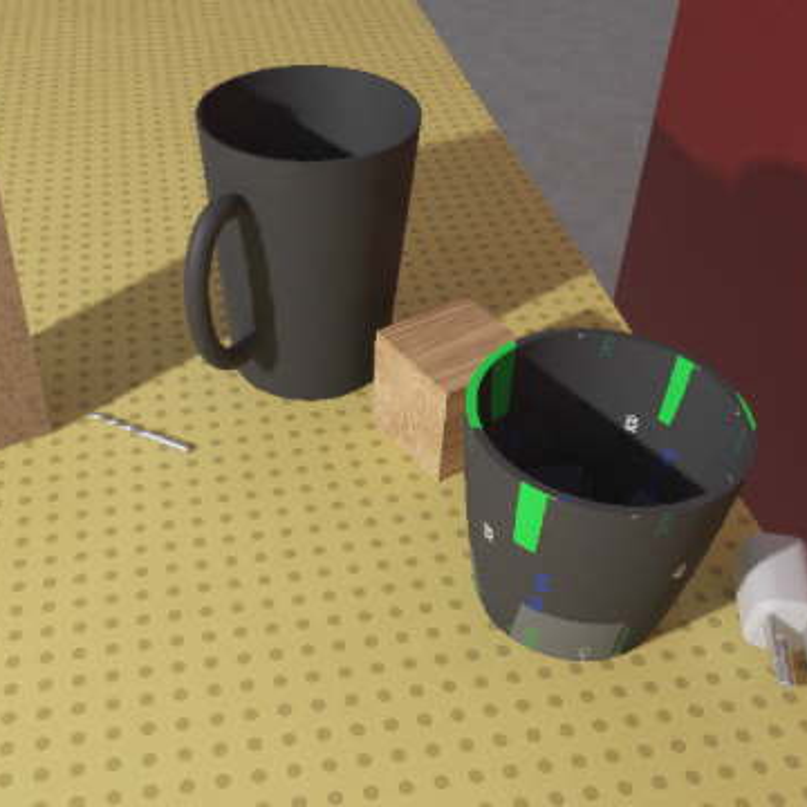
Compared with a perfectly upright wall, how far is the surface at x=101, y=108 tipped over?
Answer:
90°
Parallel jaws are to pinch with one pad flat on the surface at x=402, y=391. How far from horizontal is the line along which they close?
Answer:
0°
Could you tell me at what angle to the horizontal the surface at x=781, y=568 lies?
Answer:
2°
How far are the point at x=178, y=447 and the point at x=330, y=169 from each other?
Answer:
0.13 m
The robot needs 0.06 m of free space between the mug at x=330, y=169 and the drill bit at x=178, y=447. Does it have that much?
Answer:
no
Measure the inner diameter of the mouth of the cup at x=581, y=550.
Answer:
0.08 m
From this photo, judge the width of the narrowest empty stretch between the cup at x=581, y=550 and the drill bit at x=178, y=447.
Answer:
0.13 m
